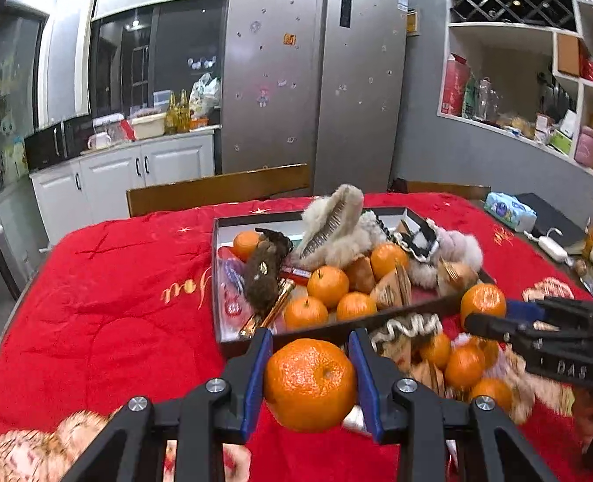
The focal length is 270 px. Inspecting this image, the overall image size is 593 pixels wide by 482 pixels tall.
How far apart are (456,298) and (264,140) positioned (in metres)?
1.111

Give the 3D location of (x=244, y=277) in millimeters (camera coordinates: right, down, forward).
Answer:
(-50, 35, 252)

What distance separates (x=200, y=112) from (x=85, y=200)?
0.926 m

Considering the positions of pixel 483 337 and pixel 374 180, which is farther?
pixel 374 180

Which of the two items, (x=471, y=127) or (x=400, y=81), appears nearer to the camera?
(x=471, y=127)

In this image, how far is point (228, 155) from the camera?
116.2cm

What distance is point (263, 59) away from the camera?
97.1cm

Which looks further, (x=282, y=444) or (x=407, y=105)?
(x=407, y=105)

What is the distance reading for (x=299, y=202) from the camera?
51.5 centimetres

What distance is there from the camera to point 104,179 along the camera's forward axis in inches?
51.73

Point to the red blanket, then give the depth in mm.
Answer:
(103, 306), 246 mm

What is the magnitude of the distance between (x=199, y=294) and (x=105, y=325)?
118mm

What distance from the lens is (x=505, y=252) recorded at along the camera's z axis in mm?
401

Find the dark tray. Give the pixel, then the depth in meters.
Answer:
[436,304], 0.236 meters

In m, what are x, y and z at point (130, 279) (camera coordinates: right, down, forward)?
(-0.215, 0.044, 0.295)

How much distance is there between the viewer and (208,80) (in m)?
1.407

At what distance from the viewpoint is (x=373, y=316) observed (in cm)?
21.4

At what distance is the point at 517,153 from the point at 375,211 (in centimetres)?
82.0

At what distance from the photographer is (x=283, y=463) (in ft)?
0.444
